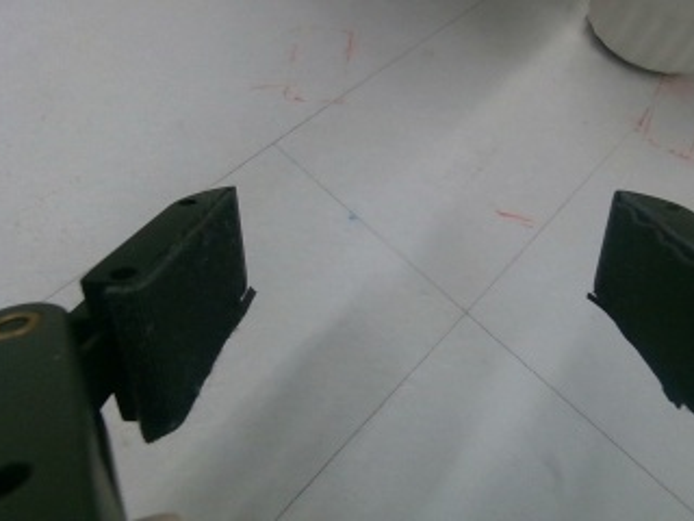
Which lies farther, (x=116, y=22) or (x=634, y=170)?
(x=116, y=22)

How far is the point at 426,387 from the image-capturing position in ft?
0.435

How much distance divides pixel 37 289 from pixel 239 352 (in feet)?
0.204

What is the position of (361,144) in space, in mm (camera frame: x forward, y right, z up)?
(174, 6, 43)

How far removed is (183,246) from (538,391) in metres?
0.106

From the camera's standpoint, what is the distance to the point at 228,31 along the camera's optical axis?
199 mm

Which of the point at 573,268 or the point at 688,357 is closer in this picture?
the point at 688,357

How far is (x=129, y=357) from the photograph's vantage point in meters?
0.073

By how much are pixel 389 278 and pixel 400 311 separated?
0.011 meters

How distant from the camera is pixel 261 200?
161mm

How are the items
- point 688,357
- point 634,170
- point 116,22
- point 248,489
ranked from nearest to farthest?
1. point 688,357
2. point 248,489
3. point 634,170
4. point 116,22

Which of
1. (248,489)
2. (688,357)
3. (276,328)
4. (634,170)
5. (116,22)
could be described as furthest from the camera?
(116,22)

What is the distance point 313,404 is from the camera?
13.0 centimetres

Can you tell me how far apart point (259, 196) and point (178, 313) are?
0.089 metres

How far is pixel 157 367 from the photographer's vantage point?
7.4 centimetres

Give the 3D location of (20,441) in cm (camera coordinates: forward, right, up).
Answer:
(5.2, -3.4, -1.9)

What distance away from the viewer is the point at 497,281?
149 mm

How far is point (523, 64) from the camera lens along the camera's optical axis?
0.196 m

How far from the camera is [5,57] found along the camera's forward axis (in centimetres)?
18.9

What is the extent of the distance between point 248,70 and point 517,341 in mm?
144

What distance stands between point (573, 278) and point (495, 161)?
52 millimetres

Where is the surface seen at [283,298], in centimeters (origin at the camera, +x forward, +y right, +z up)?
(14.5, -1.9, -1.2)

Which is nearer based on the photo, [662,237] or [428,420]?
[662,237]
